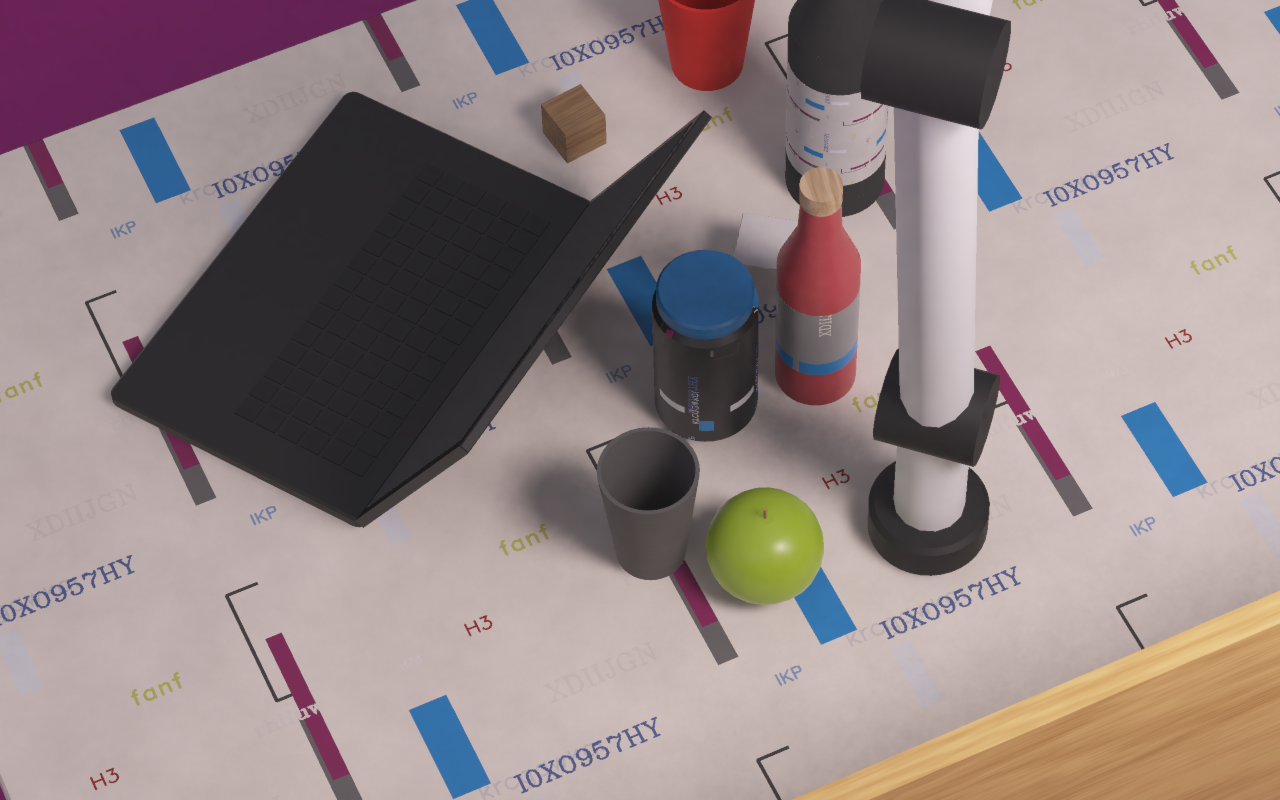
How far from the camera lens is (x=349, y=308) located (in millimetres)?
2971

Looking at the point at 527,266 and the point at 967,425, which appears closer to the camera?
the point at 967,425

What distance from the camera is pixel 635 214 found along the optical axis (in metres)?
2.801

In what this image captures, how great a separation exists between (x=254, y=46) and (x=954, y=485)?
1.508 m

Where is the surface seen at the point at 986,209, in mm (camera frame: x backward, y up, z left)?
(-3027, 144, -263)

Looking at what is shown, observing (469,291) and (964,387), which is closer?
(964,387)

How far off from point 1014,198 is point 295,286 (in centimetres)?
54.8

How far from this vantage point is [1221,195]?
3030 millimetres

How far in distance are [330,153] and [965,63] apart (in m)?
0.883

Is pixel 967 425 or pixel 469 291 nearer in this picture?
pixel 967 425

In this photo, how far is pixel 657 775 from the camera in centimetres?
276.4

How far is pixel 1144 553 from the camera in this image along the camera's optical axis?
9.369ft

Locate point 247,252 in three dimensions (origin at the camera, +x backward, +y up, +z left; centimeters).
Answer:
(-300.3, 11.1, 29.5)

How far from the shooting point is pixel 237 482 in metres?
2.904

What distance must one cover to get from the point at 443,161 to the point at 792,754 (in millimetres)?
570

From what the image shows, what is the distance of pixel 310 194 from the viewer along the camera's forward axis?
119.36 inches

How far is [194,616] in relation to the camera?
9.324 feet
